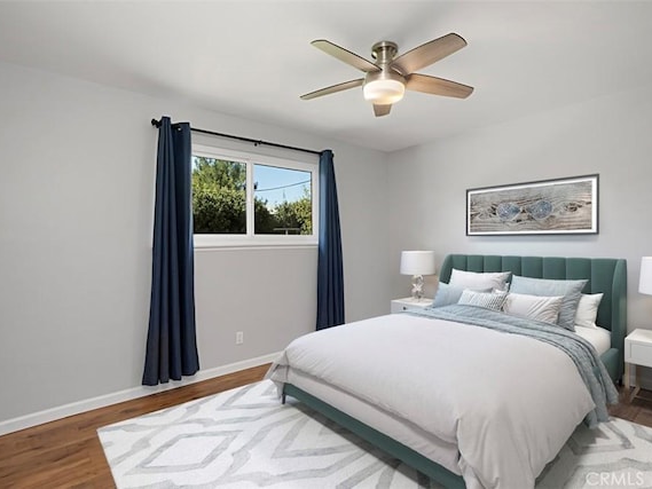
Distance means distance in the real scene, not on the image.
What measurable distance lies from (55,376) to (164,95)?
94.9 inches

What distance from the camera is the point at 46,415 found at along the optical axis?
266 centimetres

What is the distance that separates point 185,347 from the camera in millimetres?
3242

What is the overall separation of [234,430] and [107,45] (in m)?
2.69

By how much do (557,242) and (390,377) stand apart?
8.58 feet

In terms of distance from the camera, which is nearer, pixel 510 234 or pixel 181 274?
pixel 181 274

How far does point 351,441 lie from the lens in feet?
7.73

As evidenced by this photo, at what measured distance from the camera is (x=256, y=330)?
3.87 meters

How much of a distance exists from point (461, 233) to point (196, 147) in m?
3.09

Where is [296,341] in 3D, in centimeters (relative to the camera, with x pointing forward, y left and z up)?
(277, 23, -73)

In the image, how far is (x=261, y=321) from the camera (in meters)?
3.92

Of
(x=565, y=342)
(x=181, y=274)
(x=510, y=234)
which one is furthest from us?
(x=510, y=234)

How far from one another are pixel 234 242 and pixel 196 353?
3.69 ft

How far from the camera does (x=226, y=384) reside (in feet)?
11.0

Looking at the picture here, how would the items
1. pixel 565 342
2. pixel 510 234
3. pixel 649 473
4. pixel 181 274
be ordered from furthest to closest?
pixel 510 234 → pixel 181 274 → pixel 565 342 → pixel 649 473

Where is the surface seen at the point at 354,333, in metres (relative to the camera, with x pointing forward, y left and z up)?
(2.66, -0.20, -0.65)

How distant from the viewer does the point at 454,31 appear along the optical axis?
2.28 metres

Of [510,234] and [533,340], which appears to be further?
[510,234]

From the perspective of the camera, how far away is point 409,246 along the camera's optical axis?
4.97 metres

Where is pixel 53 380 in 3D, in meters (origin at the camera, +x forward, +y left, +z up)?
(2.70, 2.04, -1.02)

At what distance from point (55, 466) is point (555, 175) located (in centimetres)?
458

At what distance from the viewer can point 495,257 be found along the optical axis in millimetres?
3988

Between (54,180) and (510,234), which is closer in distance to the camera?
(54,180)
